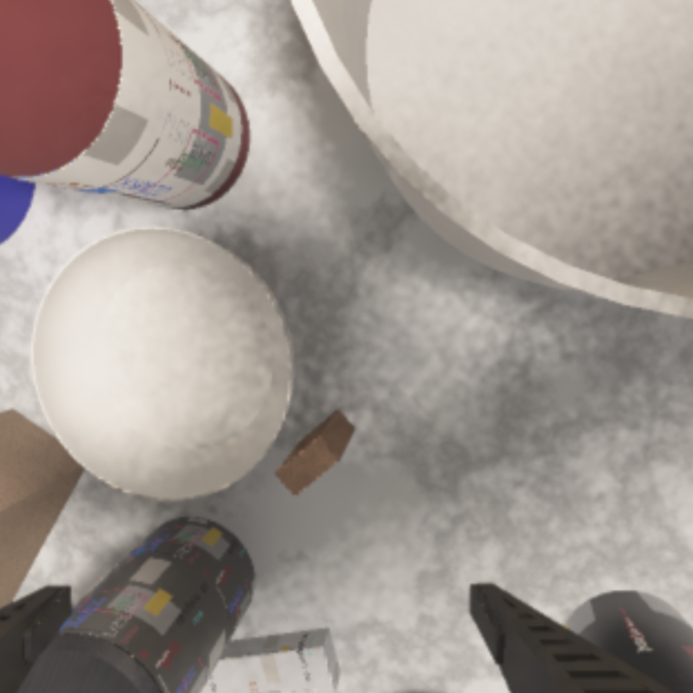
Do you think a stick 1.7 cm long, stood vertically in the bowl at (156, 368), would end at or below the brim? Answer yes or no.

Yes

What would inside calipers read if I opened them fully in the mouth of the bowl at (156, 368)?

~12.4 cm

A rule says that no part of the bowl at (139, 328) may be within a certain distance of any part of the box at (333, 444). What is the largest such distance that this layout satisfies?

~0.9 cm

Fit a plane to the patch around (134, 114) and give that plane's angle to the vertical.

~0°

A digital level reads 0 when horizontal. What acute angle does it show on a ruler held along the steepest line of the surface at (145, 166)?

~90°

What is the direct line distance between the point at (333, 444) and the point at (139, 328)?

~12.1 cm

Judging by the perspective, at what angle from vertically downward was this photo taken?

~11°

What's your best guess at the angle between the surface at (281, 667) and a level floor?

~0°

